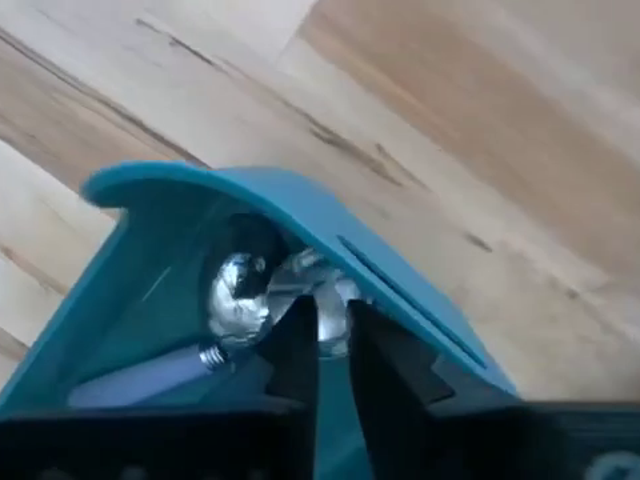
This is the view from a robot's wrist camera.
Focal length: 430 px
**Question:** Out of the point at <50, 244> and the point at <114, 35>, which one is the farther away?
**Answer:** the point at <50, 244>

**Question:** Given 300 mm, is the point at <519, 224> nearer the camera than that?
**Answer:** yes

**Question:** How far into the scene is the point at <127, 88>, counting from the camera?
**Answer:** 152 mm

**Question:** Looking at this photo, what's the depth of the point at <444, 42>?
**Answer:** 135 mm

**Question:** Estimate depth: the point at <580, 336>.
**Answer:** 161 mm

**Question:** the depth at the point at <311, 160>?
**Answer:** 152 mm

